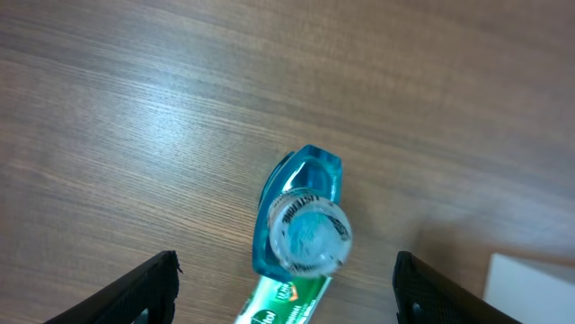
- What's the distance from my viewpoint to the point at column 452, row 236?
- roughly 29.5 cm
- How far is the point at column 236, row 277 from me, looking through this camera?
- roughly 28.0 cm
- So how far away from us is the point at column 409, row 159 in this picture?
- roughly 29.3 cm
